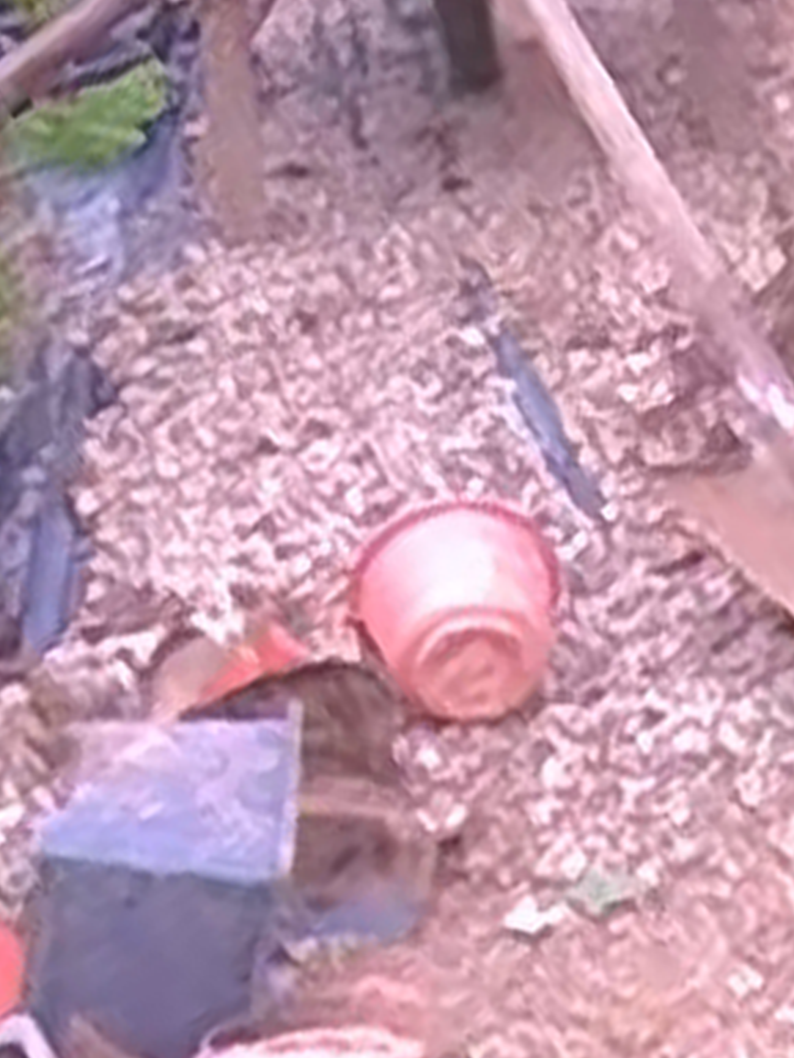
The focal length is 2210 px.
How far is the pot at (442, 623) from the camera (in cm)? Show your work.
Opposite edges: (454, 498), (454, 723)
Real span ≈ 14.5 cm
Apparent span = 723 - 498 = 225 px
Distance from the camera = focal length * real span / apparent span = 2210 * 14.5 / 225 = 142.4 cm
